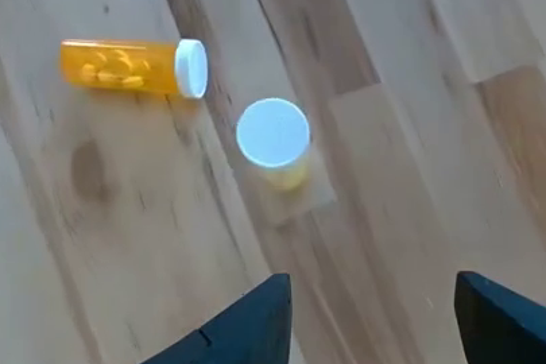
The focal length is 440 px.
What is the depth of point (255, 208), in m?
0.21
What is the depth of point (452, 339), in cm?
21.4
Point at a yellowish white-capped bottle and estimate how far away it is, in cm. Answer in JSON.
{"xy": [273, 136], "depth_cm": 15.7}
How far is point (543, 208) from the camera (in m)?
0.22
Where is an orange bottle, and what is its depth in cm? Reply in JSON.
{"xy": [120, 65], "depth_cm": 20.4}
